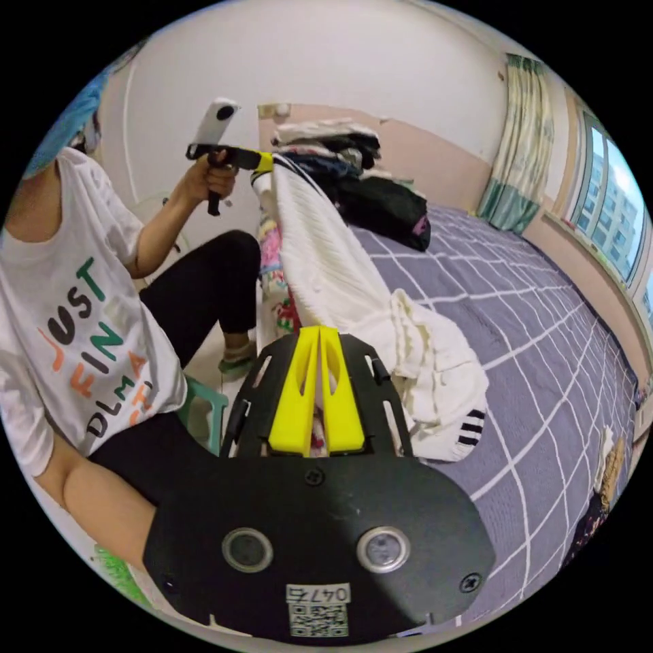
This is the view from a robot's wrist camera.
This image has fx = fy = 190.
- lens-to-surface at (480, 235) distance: 83.3 cm.
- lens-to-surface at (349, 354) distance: 9.7 cm.
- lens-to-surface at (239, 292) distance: 45.3 cm.
